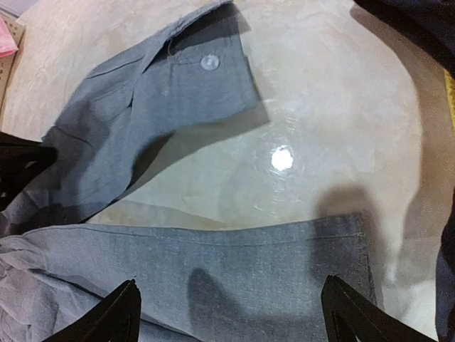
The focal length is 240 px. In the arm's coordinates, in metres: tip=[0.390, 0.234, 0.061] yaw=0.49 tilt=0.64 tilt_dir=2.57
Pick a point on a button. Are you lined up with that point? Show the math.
Button: pixel (209, 62)
Spot straight below the gripper: (256, 267)
Error right in the picture ≈ -0.029 m
Error up in the picture ≈ 0.133 m
Picture right, in the arm's axes = (cos(yaw), sin(yaw)) = (cos(0.49), sin(0.49)) = (0.882, 0.471)
Picture up, in the arm's axes = (-sin(yaw), cos(yaw)) = (-0.471, 0.882)
Move = error right × picture right + error up × picture up = -0.029 × (0.882, 0.471) + 0.133 × (-0.471, 0.882) = (-0.088, 0.104) m
Target = tip + move = (0.390, 0.234) + (-0.088, 0.104) = (0.302, 0.338) m
Distance to move = √((-0.088)² + 0.104²) = 0.136 m
Lined up (within 0.02 m)? 0.136 ≥ 0.02, so no
